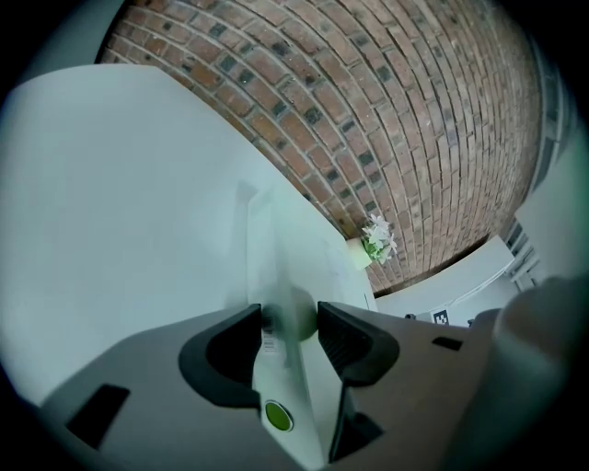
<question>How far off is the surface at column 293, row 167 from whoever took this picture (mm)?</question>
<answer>399 millimetres</answer>
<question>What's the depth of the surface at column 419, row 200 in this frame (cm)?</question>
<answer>44.7 centimetres</answer>
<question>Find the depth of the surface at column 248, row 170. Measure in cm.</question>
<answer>25.6 centimetres</answer>
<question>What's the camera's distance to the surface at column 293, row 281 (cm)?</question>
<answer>10.3 centimetres</answer>
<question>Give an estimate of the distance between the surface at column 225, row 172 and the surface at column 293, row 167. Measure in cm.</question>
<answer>25.1 centimetres</answer>
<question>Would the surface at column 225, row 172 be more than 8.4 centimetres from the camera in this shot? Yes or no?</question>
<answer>yes</answer>
